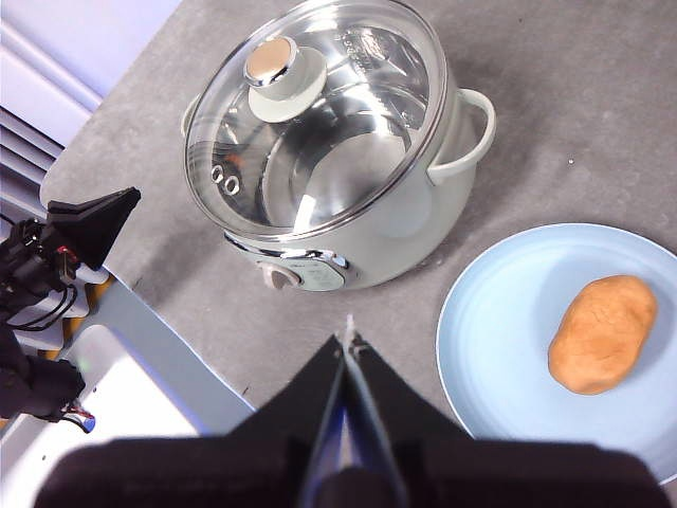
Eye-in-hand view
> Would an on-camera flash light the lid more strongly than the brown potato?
no
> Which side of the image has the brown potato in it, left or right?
right
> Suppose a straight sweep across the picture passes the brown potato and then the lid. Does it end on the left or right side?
left
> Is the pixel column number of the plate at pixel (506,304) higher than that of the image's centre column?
yes
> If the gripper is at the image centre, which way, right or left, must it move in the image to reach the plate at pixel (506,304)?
right
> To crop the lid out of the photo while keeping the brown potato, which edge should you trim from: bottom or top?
top
